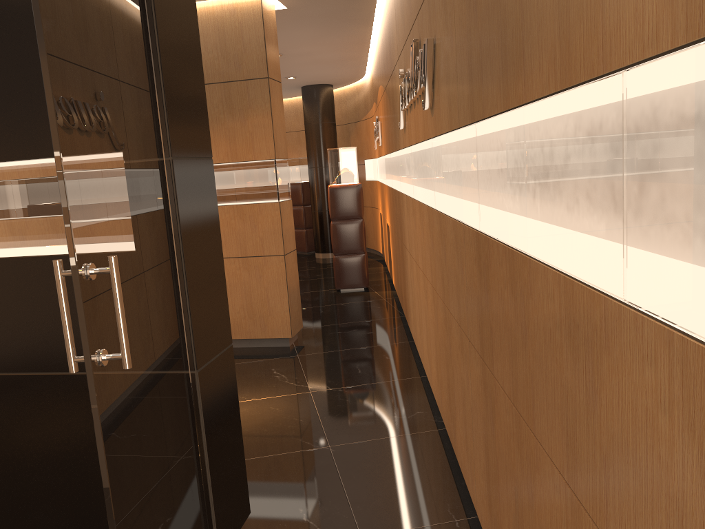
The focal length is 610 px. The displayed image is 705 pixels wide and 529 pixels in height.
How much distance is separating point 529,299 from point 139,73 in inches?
61.0

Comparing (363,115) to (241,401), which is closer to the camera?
(241,401)

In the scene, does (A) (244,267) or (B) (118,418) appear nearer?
(B) (118,418)

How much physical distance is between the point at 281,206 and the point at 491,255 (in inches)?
156

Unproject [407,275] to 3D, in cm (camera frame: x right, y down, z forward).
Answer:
(53, 11, 582)

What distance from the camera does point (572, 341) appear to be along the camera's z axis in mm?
1361

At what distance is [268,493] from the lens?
3339mm

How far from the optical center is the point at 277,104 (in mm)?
5888

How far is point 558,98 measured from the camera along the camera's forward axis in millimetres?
1357

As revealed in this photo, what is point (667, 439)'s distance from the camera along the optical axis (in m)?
0.96

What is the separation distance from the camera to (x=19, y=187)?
2.55 m

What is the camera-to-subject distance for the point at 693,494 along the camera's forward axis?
2.92 feet

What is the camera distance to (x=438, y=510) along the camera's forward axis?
3.06m

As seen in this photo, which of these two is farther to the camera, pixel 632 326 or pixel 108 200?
pixel 108 200

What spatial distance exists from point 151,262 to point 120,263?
28 centimetres

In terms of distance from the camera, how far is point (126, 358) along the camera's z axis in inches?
66.5

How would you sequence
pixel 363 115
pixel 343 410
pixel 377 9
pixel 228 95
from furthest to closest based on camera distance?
pixel 363 115
pixel 377 9
pixel 228 95
pixel 343 410

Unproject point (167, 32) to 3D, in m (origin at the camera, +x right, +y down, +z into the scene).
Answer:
(-0.73, -0.91, 2.41)

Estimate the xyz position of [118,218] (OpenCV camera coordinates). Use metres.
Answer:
(-0.72, -0.14, 1.88)

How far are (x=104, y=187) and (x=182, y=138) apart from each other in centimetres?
76

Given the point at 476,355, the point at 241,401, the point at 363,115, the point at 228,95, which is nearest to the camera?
the point at 476,355

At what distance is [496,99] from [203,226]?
1.38 m

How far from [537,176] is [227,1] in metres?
4.88
